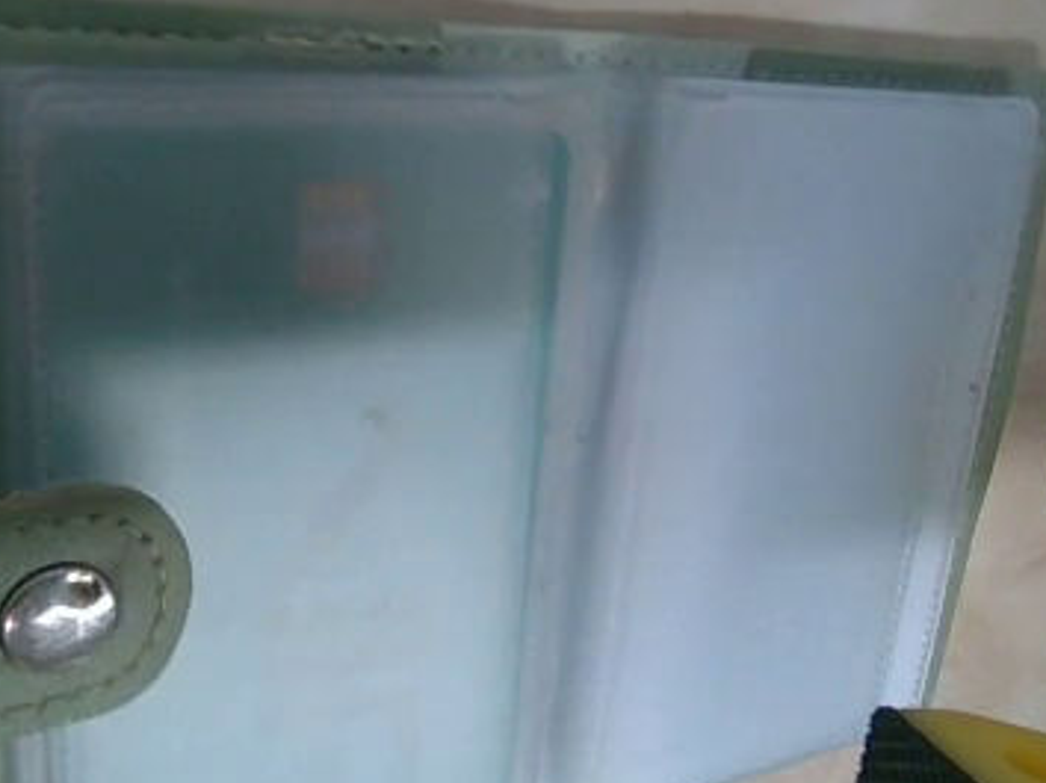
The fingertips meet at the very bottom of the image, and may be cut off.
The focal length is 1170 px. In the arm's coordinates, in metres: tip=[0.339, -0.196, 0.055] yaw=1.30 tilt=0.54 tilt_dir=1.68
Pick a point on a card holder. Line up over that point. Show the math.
Card holder: at (559, 361)
Where the gripper would land: (256, 585)
Gap right in the image ≈ 0.037 m
Gap up in the image ≈ 0.020 m
Image right, in the arm's axes = (cos(yaw), sin(yaw)) = (cos(1.30), sin(1.30)) = (0.267, 0.964)
Image up, in the arm's axes = (-sin(yaw), cos(yaw)) = (-0.964, 0.267)
Move = gap right × image right + gap up × image up = 0.037 × (0.267, 0.964) + 0.020 × (-0.964, 0.267) = (-0.009, 0.041) m
New position = tip + move = (0.339, -0.196) + (-0.009, 0.041) = (0.330, -0.155) m
Distance to move = √((-0.009)² + 0.041²) = 0.042 m
Lined up to begin with (within 0.02 m)? 0.042 ≥ 0.02, so no
